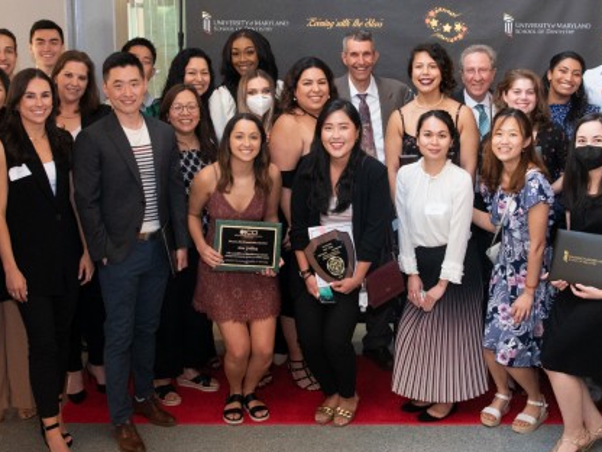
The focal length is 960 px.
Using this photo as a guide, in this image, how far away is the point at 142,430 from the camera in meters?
4.87

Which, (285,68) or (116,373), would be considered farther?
(285,68)

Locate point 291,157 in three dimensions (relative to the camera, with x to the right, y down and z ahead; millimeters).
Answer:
(-47, -360, 5037)

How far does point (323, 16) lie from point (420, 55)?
2040 mm

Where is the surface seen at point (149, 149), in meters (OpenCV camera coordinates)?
(-0.70, -0.35, 4.51)

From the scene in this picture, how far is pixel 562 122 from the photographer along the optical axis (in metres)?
5.18

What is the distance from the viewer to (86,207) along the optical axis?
432 cm

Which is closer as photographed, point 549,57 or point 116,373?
point 116,373

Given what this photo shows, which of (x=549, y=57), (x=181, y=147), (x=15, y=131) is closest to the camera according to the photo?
(x=15, y=131)

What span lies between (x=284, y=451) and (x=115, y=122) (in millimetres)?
1732

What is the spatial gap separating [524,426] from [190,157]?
217cm

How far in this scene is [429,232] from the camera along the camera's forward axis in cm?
466

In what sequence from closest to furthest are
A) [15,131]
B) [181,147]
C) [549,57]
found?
[15,131] → [181,147] → [549,57]

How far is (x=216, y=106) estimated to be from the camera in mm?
5555

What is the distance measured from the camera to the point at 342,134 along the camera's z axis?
4.62 metres

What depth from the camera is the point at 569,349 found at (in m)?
4.27

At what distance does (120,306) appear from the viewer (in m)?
4.50

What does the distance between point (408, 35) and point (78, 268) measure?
3538mm

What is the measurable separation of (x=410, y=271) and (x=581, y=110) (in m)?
1.39

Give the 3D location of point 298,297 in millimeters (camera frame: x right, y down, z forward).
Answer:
(-9, 363, 4875)

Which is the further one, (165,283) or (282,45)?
(282,45)

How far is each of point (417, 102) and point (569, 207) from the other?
49.7 inches

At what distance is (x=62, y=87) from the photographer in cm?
462
